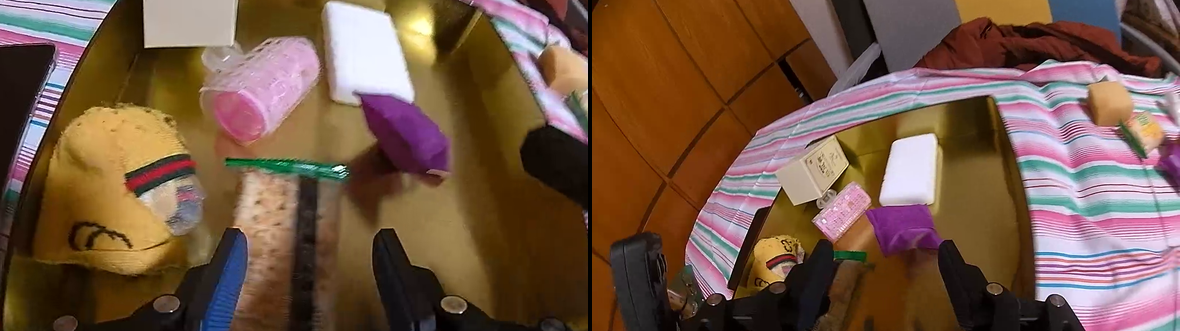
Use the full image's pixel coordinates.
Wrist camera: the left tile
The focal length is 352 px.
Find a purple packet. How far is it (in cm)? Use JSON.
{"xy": [403, 133], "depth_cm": 16.9}
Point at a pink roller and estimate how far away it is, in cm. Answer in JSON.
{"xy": [260, 93], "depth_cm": 16.8}
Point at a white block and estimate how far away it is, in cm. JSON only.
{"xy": [366, 50], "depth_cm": 23.8}
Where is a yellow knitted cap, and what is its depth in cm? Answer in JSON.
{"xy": [111, 190], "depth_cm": 10.9}
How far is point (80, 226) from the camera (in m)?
0.103
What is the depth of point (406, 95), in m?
0.226
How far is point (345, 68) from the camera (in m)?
0.220
